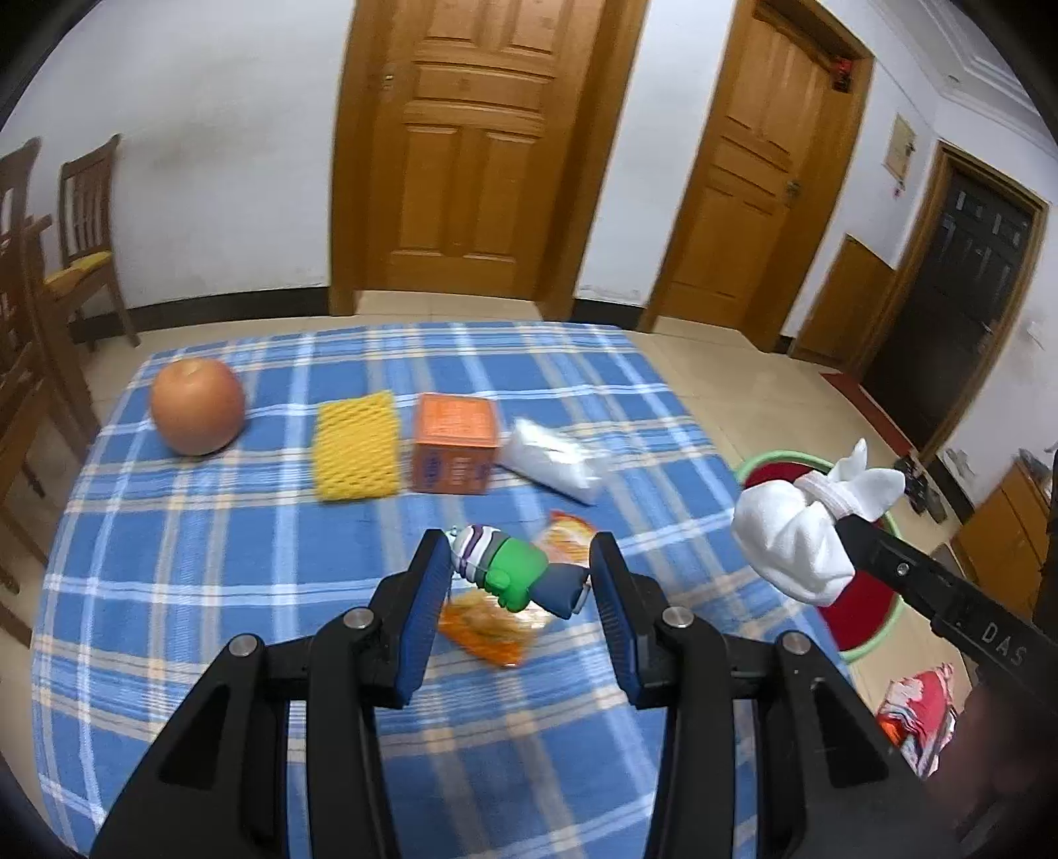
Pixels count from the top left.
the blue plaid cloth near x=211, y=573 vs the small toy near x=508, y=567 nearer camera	small toy
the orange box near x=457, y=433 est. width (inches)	1.8
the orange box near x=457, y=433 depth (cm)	22.7
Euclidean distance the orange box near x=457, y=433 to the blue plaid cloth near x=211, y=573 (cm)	17.1
